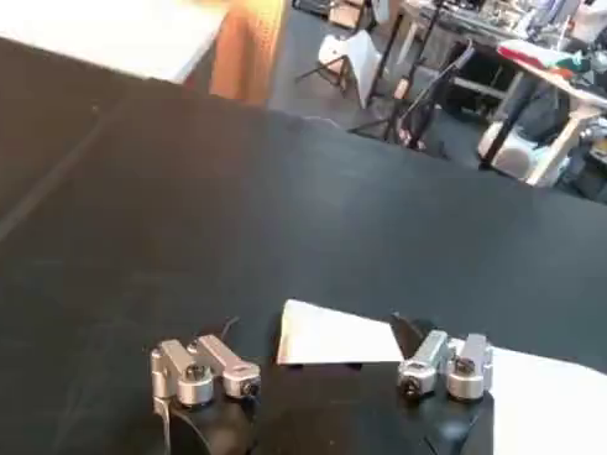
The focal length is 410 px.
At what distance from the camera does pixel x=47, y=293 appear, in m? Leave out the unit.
0.231
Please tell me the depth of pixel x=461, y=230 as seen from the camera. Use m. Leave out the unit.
0.427
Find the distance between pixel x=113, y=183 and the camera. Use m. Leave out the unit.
0.326
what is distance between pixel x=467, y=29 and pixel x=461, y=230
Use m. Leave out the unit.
2.454
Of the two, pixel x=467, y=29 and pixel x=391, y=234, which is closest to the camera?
pixel x=391, y=234
